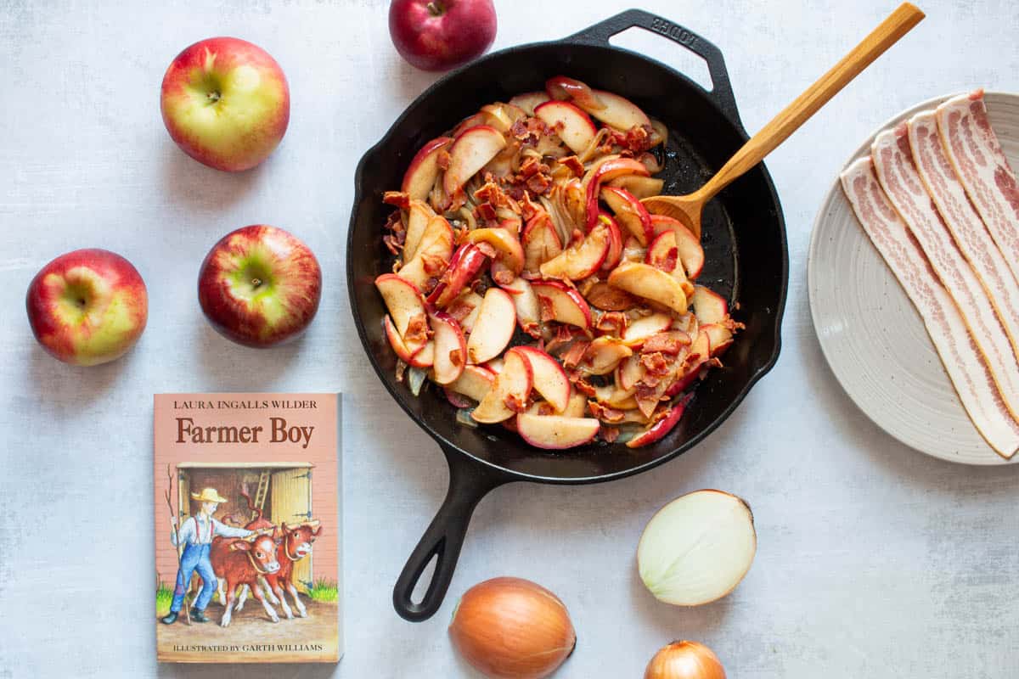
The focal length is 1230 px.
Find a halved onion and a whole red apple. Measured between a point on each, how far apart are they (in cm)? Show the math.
Halved onion: pixel (697, 547), depth: about 87.0 cm
Whole red apple: pixel (225, 103), depth: about 85.2 cm
Offset in the image plane: about 45.2 cm
Depth offset = 87.0 - 85.2 = 1.8 cm
Distance = sqrt(offset in the image plane^2 + depth offset^2) = sqrt(45.2^2 + 1.8^2) = 45.2 cm
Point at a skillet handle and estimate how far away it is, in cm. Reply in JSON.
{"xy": [443, 537], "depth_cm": 84.9}
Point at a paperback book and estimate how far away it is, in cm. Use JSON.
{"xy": [248, 529], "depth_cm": 89.0}
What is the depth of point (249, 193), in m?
0.902
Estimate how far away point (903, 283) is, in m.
0.883
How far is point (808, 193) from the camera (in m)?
0.897
